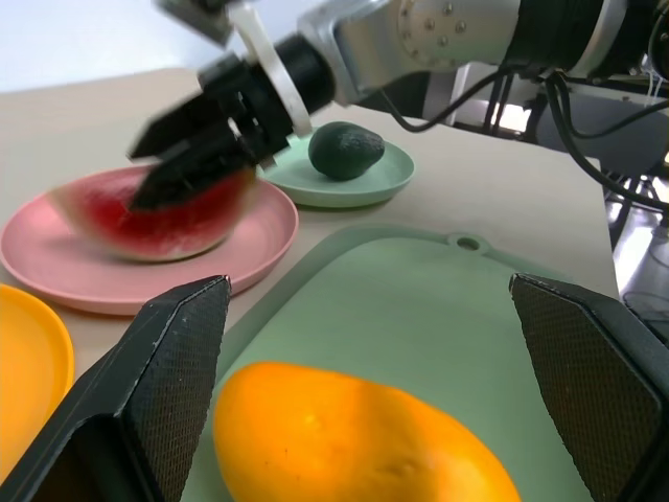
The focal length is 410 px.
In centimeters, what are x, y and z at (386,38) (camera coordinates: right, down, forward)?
(3.0, -12.6, 24.0)

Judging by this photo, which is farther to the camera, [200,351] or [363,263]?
[363,263]

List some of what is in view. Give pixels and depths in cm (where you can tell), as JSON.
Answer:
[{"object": "dark green avocado", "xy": [345, 150], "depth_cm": 39.6}, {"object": "mint green plate", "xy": [361, 187]}]

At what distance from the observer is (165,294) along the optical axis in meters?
0.08

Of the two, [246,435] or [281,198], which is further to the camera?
[281,198]

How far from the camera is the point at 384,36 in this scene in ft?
0.78

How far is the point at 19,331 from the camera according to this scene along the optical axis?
213mm

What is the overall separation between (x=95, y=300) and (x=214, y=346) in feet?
0.56

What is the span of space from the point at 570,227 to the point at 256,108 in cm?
31.4

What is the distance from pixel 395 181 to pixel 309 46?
208 mm

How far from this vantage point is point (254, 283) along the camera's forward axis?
0.27 m

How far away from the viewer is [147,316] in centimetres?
7.2

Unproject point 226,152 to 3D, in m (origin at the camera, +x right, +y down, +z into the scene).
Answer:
(-0.065, -0.060, 0.243)

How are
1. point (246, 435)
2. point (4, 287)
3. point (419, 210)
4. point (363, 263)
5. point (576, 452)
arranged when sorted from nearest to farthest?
point (576, 452)
point (246, 435)
point (4, 287)
point (363, 263)
point (419, 210)

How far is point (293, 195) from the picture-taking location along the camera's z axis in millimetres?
364

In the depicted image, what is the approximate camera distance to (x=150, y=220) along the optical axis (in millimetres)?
259

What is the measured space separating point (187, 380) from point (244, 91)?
0.20 metres

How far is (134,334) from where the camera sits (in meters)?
0.07
